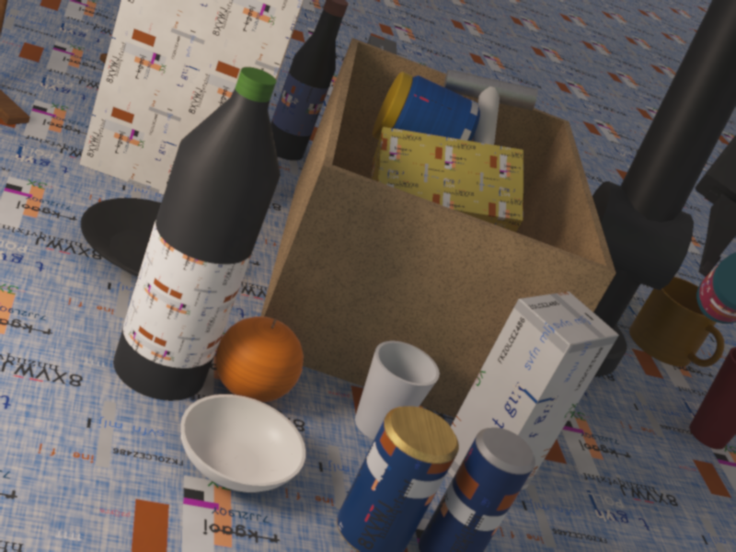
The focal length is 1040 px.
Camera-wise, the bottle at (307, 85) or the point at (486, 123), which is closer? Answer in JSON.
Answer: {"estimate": "point at (486, 123)"}
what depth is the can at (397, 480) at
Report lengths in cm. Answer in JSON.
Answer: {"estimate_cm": 83.5}
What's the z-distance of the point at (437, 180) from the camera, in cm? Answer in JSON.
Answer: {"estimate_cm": 111.8}
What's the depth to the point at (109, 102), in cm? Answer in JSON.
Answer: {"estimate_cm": 120.8}
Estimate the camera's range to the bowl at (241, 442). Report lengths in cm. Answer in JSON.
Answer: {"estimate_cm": 93.6}
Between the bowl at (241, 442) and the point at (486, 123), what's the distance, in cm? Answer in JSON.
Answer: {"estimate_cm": 49.8}
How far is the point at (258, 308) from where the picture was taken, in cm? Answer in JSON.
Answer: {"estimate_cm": 113.3}
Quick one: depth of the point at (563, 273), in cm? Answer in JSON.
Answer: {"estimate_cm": 100.4}
